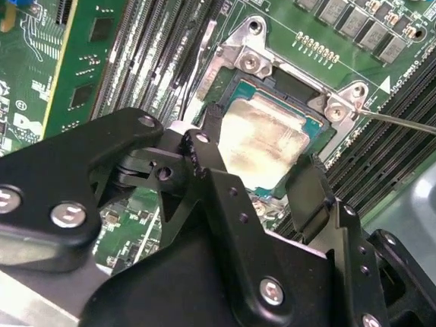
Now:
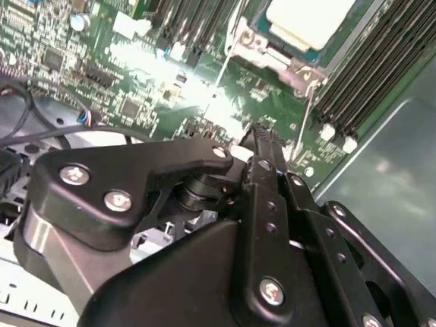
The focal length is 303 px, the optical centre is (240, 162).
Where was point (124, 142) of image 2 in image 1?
hidden
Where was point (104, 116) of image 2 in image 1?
hidden
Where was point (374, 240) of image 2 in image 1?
on the gripper
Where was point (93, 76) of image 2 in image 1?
hidden
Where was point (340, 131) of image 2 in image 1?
hidden
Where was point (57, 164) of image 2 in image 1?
on the gripper
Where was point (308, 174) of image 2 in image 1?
hidden
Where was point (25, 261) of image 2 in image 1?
out of view
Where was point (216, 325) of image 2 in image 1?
on the gripper
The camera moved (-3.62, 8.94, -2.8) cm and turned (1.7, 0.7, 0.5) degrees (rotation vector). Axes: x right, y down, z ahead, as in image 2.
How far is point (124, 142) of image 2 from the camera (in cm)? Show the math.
Same point in image 1: hidden, so can't triangulate
Depth ≈ 25.0 cm
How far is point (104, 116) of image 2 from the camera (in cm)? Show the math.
Same point in image 1: hidden, so can't triangulate
Depth ≈ 22.5 cm
